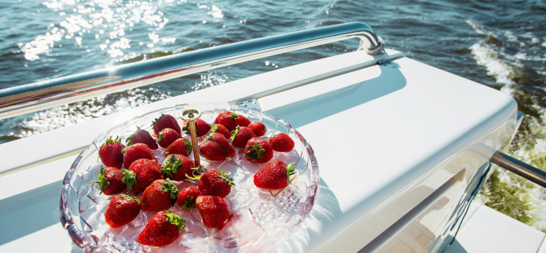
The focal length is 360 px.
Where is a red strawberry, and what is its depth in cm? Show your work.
Location: (161, 229)
Opposite edges: (138, 242), (183, 219)
Apparent size = √((183 − 138)² + (242 − 219)²) = 51 px
Physical size ≈ 4.2 cm
Distance from the camera = focal length × physical size ÷ apparent size = 360 × 4.2 ÷ 51 = 29.6 cm
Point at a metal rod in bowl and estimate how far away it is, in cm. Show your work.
Location: (191, 124)
Opposite edges: (189, 109), (198, 166)
Apparent size = √((198 − 189)² + (166 − 109)²) = 58 px
Physical size ≈ 5.8 cm
Distance from the camera = focal length × physical size ÷ apparent size = 360 × 5.8 ÷ 58 = 36.0 cm
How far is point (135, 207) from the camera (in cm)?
33.4
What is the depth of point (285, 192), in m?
0.367
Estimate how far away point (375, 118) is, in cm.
52.6
